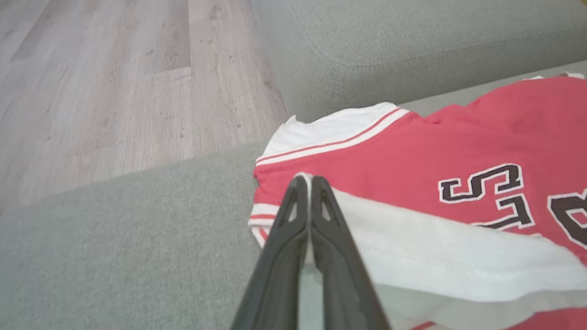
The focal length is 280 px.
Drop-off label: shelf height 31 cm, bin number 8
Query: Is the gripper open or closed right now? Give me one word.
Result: Closed
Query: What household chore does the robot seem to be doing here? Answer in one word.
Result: Folding
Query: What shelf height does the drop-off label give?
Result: The label gives a shelf height of 31 cm.
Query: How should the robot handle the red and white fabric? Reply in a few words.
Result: Pinch an edge, lift gently
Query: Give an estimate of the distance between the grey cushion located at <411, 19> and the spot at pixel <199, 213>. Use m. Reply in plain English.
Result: Roughly 0.413 m in a straight line.
